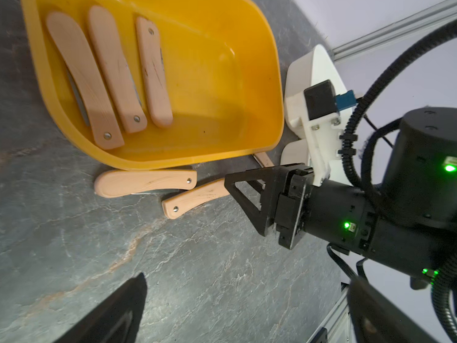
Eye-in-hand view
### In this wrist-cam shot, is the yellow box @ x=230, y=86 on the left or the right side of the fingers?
left

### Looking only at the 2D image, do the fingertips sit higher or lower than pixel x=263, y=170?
lower

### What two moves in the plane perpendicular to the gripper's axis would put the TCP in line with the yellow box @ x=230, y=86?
1.3 cm to the left / 5.6 cm up

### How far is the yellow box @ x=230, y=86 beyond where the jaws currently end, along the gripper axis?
25.7 cm

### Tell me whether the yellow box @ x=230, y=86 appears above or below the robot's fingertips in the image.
above

